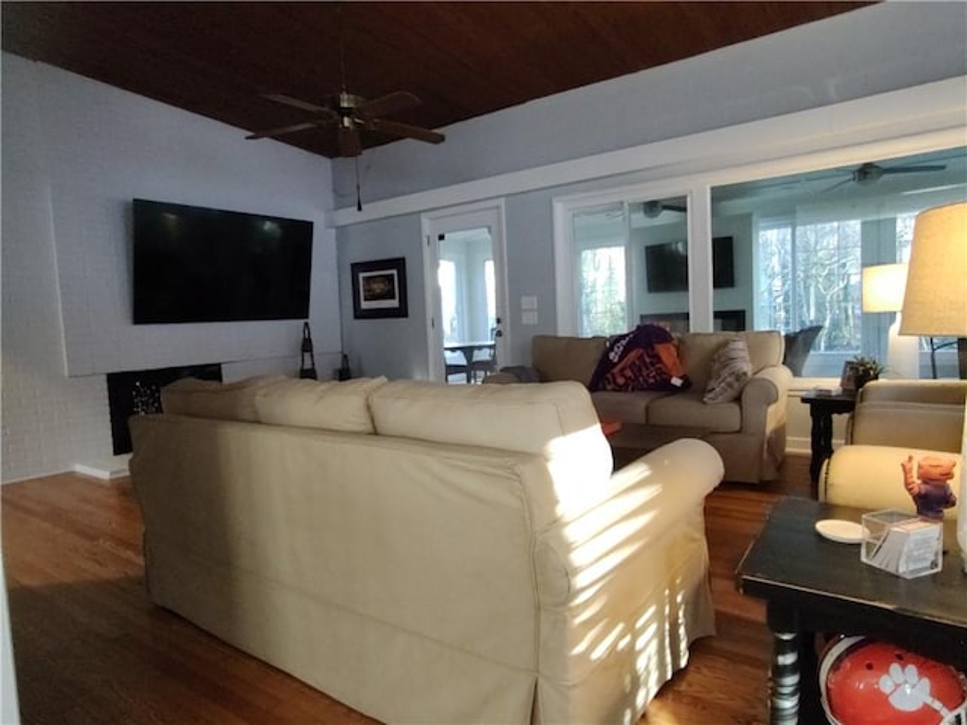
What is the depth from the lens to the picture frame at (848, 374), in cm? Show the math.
Edge pixels: (848, 360), (848, 392)
Physical span across the line of sight ≈ 19.5 cm
Span in the image = 392 − 360 = 32 px
Focal length ≈ 580 px
Depth = focal length × physical span ÷ span in the image = 580 × 19.5 ÷ 32 = 353.4 cm
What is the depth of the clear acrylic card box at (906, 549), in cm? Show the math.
Edge pixels: (860, 544), (943, 544)
Physical span across the line of sight ≈ 16.6 cm
Span in the image = 943 − 860 = 83 px
Depth = focal length × physical span ÷ span in the image = 580 × 16.6 ÷ 83 = 116.0 cm
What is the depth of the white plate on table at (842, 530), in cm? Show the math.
Edge pixels: (814, 527), (864, 534)
Physical span across the line of sight ≈ 11.7 cm
Span in the image = √((864 − 814)² + (534 − 527)²) = 50 px
Depth = focal length × physical span ÷ span in the image = 580 × 11.7 ÷ 50 = 135.7 cm
